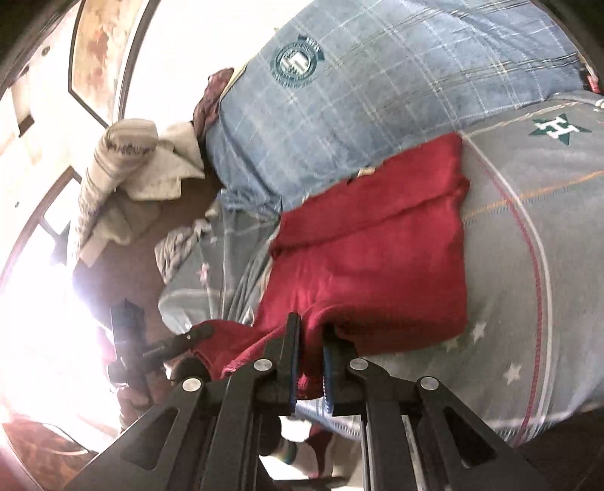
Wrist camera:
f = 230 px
What is the Euclidean distance between the red garment at (377, 246) and the point at (127, 178), in cm? Answer: 83.6 cm
Compare the depth of the point at (481, 129) and the point at (456, 339). Which is farther? Answer: The point at (481, 129)
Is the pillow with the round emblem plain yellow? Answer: No, it's blue with a plaid pattern.
From the viewpoint of this shot, is the red garment at (377, 246) under 50 cm away? Answer: Yes
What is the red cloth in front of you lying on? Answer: The red cloth is lying on a grey bedspread with stars and stripes.
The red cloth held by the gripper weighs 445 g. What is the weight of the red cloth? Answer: The red cloth weighs 445 g.
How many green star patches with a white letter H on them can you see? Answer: One
